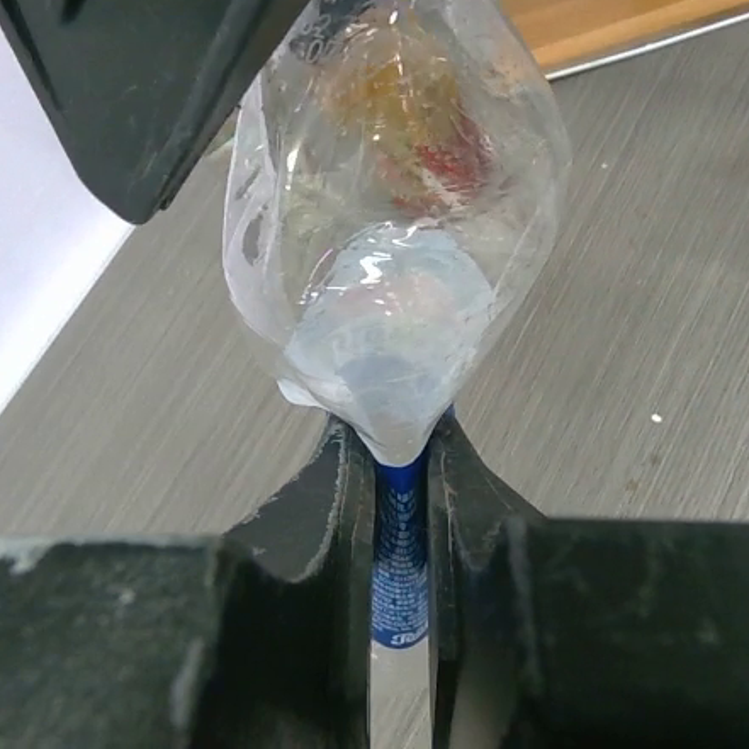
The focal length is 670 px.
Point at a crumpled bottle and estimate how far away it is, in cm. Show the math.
Location: (389, 223)
Endpoints: (267, 368), (506, 21)
Span in pixels = sqrt((506 - 267)**2 + (368 - 21)**2) = 421 px
Actual span ~ 6.7 cm
Depth = focal length * actual span / span in pixels = 670 * 6.7 / 421 = 10.7 cm
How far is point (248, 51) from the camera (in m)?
0.07
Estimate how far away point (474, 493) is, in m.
0.10
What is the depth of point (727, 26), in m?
0.43
